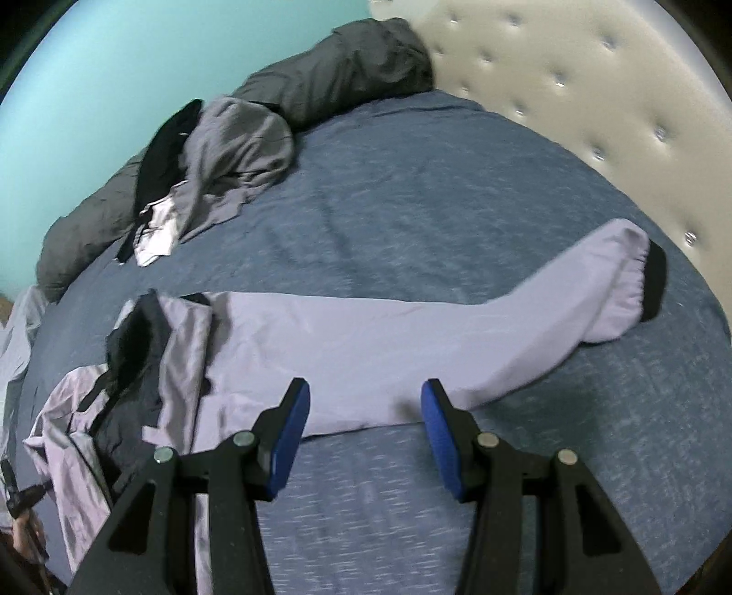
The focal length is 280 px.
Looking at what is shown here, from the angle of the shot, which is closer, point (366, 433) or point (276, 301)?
point (366, 433)

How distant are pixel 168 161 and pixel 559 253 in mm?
771

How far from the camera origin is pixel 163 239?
52.3 centimetres

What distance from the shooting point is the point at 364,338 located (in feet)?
0.90

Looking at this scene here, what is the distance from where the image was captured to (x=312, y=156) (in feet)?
1.83

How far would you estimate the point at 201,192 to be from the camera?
0.49 metres

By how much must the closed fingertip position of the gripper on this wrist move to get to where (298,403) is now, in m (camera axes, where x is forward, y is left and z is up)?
(-0.032, 0.025, 0.004)

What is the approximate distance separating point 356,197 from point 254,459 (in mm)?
422

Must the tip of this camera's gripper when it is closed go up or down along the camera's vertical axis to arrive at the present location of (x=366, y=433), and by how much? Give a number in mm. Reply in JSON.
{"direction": "down", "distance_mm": 66}

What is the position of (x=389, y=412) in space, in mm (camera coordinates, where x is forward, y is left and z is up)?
(224, -21, -83)

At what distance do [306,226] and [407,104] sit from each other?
1.526 feet

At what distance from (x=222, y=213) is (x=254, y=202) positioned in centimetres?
7.6

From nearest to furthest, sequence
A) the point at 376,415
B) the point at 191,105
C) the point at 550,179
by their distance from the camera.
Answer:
the point at 376,415 < the point at 550,179 < the point at 191,105

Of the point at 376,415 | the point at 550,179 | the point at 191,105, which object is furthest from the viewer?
the point at 191,105

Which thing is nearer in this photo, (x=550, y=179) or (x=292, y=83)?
(x=550, y=179)

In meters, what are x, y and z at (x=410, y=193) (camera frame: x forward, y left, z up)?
(0.387, -0.068, 0.177)

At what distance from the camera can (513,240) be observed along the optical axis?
0.917 feet

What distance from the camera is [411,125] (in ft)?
1.67

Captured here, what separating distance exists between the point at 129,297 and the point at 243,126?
0.47 m

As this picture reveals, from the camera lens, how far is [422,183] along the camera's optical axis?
0.39 m

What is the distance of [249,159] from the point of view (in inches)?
19.54

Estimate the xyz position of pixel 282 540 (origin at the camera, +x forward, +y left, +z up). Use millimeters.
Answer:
(186, 74, -205)

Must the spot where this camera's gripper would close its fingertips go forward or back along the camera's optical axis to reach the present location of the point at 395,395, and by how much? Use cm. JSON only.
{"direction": "forward", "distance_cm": 9.9}

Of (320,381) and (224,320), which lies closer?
(320,381)

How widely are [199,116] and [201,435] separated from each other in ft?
2.28

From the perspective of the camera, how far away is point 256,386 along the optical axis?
10.60 inches

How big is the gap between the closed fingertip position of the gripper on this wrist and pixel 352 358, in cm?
13.8
